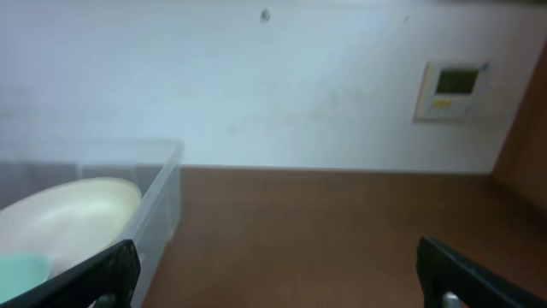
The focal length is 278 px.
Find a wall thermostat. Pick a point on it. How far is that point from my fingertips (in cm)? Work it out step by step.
Where the fingertips would meet: pixel (270, 254), depth ≈ 9.5 cm
Wall thermostat: pixel (450, 88), depth ≈ 59.1 cm
Ahead = object depth - fingertip depth = 59.1 - 9.5 = 49.6 cm
Right of the fingertips ≈ 38.7 cm
Down from the fingertips ≈ -17.3 cm
Total distance = sqrt(ahead^2 + right^2 + down^2) = sqrt(49.6^2 + 38.7^2 + (-17.3)^2) = 65.2 cm
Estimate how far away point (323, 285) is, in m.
0.374
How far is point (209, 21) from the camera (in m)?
0.548
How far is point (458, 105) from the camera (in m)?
0.607
